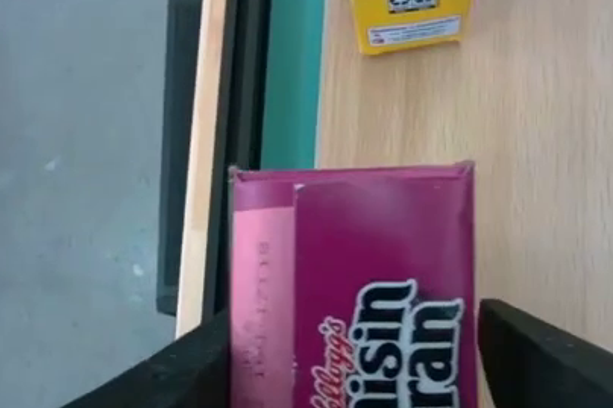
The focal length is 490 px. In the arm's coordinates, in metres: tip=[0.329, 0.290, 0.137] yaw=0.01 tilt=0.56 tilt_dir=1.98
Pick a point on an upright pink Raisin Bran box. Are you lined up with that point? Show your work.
Upright pink Raisin Bran box: at (352, 335)
Where the gripper would land: (371, 319)
Offset right in the image ~ 0.003 m
Offset up in the image ~ -0.003 m
Image right, in the arm's axes = (cos(yaw), sin(yaw)) = (cos(0.01), sin(0.01)) = (1.000, 0.010)
Image up, in the arm's axes = (-sin(yaw), cos(yaw)) = (-0.010, 1.000)
Move = offset right * image right + offset up * image up = 0.003 * (1.000, 0.010) + (-0.003) * (-0.010, 1.000) = (0.003, -0.003) m
Goal = tip + move = (0.329, 0.290) + (0.003, -0.003) = (0.332, 0.287) m
Length of the move = sqrt(0.003**2 + (-0.003)**2) = 0.004 m
Lined up (within 0.02 m)? 0.004 < 0.02, so yes
